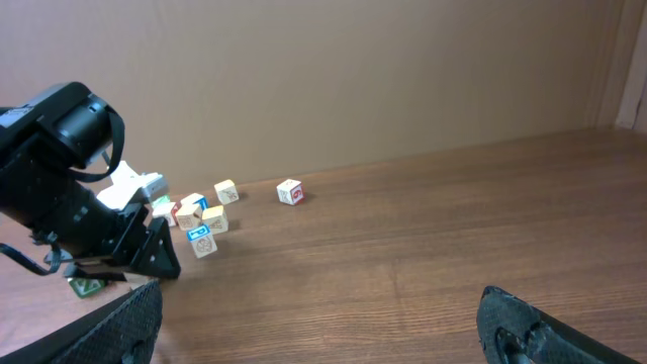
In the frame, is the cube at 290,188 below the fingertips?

No.

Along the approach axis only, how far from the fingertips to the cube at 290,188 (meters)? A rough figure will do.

Around 0.40 m to go.

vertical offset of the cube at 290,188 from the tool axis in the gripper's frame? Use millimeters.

Move the gripper 155 mm down.

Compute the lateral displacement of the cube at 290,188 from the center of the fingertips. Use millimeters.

50 mm to the left or so.

